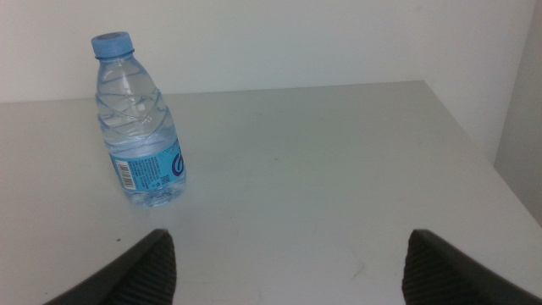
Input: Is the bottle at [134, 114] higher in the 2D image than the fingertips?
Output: Yes.
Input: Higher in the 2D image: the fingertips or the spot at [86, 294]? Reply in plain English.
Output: In the 2D image, the fingertips appear higher than the spot at [86, 294].
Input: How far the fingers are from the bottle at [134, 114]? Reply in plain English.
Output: I'd put it at 25.9 cm.
